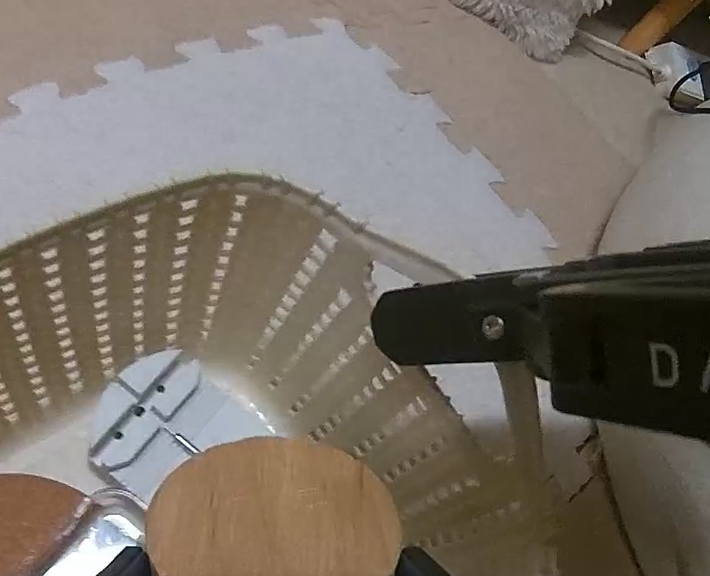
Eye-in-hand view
### distance point (118, 324) and point (240, 391)
(in cm) Reply in plain English.
Measured in 3D, the distance from point (118, 324) to point (240, 391) is 5.9 centimeters.

### Please verify whether the lens is less than 20 centimeters from point (587, 4).
No

### What depth would a depth sensor at the camera report for point (212, 241) (cm)? Reply in plain English.
The picture puts point (212, 241) at a depth of 17.0 centimeters.

### So which is further, point (118, 324) or point (92, 65)? Reply in plain English.
Seen from the camera, of point (118, 324) and point (92, 65) the further one is point (92, 65).

